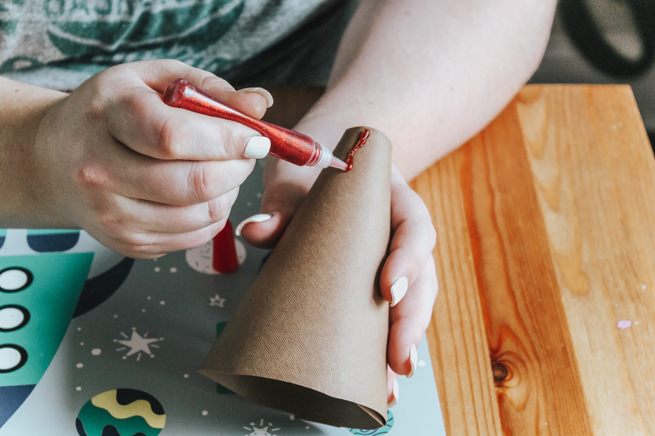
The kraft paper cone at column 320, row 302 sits 40.3 cm from the camera.
